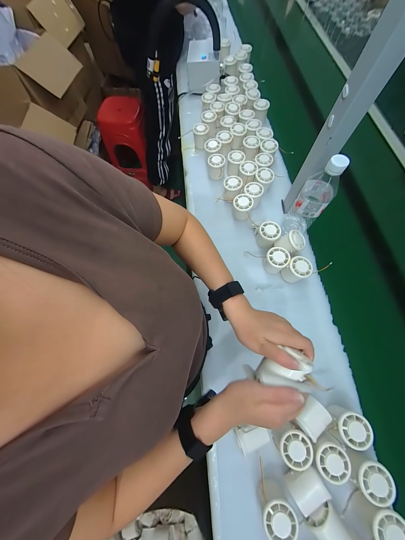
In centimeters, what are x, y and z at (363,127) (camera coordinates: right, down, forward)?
(54.0, -48.2, 62.2)

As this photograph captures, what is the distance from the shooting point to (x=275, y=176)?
594 mm

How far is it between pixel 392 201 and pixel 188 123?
820 millimetres

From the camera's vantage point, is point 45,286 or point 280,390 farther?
point 280,390

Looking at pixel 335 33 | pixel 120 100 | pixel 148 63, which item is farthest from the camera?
pixel 120 100

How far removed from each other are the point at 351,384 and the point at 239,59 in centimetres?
122.4

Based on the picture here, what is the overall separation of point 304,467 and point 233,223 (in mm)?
548

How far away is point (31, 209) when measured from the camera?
11.9 centimetres

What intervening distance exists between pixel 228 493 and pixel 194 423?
257mm

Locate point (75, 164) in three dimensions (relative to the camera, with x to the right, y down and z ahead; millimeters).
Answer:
(-90, -75, 131)

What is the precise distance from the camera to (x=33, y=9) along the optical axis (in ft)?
3.216

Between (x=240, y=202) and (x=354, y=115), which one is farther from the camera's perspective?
(x=240, y=202)

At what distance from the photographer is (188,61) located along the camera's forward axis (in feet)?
2.299

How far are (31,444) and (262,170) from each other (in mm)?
667

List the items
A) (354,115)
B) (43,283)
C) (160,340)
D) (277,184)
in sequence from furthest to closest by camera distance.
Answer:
(277,184)
(354,115)
(160,340)
(43,283)

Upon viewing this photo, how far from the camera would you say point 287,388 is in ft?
0.717

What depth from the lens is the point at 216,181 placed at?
61.5 centimetres

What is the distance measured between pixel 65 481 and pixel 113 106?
182.9cm

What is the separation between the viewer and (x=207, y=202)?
0.593 meters

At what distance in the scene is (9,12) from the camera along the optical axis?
0.954 m

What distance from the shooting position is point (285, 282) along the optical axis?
493mm

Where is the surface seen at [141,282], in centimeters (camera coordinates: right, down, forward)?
(-5.6, 1.1, 17.0)

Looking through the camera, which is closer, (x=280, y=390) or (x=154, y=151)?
(x=280, y=390)
